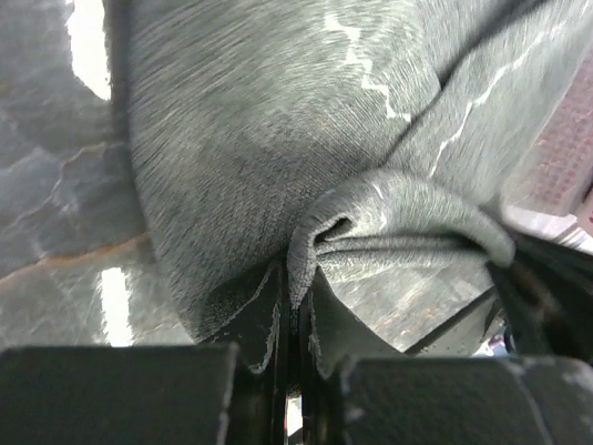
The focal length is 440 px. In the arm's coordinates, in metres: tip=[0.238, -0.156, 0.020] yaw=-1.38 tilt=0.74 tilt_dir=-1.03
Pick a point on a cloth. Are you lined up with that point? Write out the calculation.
Cloth: pixel (337, 102)
Where the gripper would land if it went straight down: (272, 247)
Offset right in the image ≈ 0.027 m
Offset up in the image ≈ 0.049 m
Image right, in the arm's axes = (cos(yaw), sin(yaw)) = (cos(-1.38), sin(-1.38)) = (0.190, -0.982)
Image up, in the arm's axes = (-sin(yaw), cos(yaw)) = (0.982, 0.190)
Move = offset right * image right + offset up * image up = 0.027 * (0.190, -0.982) + 0.049 * (0.982, 0.190) = (0.053, -0.017) m
Target = tip + move = (0.238, -0.156) + (0.053, -0.017) = (0.291, -0.173) m
Distance to move = sqrt(0.053^2 + (-0.017)^2) = 0.056 m
Lined up (within 0.02 m)? 0.056 >= 0.02, so no
